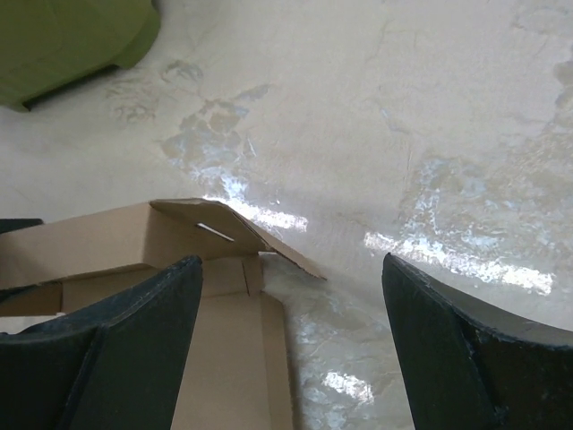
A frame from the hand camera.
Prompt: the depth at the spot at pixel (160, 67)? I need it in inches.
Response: Approximately 14.0 inches

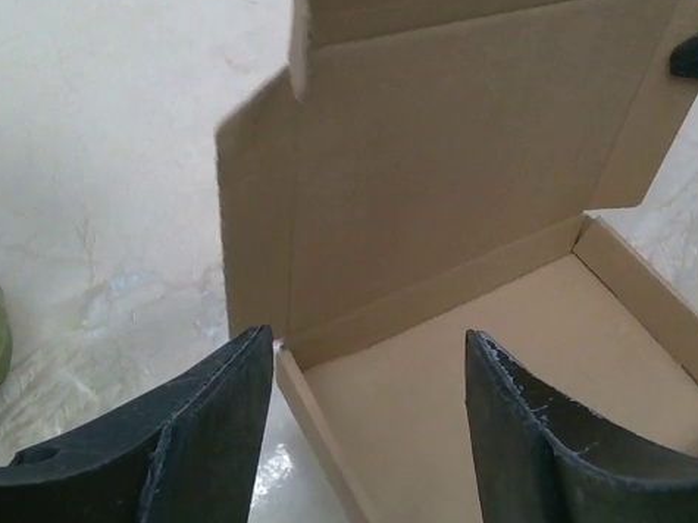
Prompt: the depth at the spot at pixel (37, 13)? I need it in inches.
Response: Approximately 17.7 inches

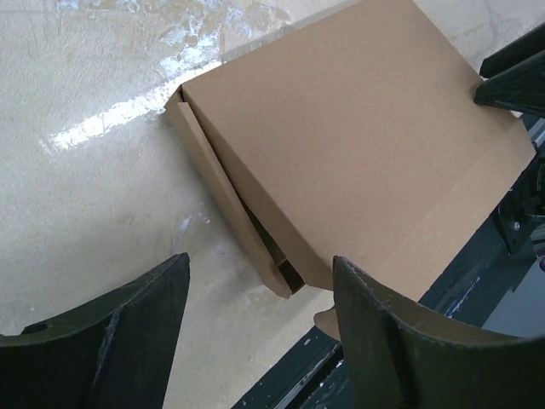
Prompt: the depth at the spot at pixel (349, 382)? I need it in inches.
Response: Approximately 10.5 inches

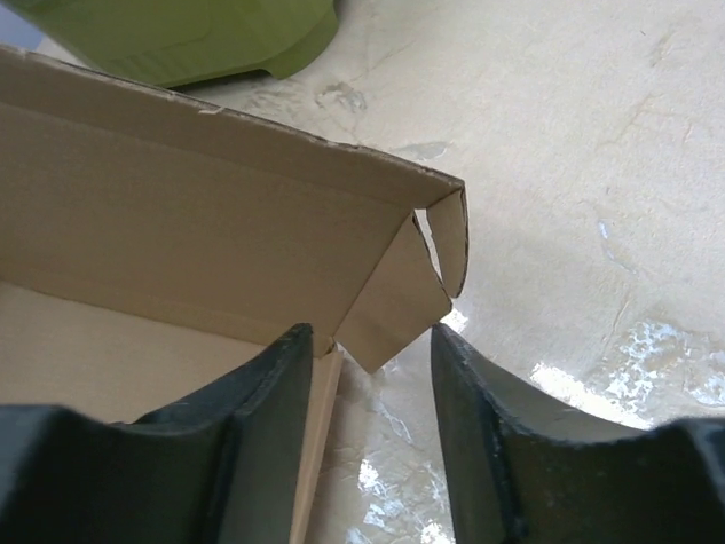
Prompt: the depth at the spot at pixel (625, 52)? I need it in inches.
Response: Approximately 10.2 inches

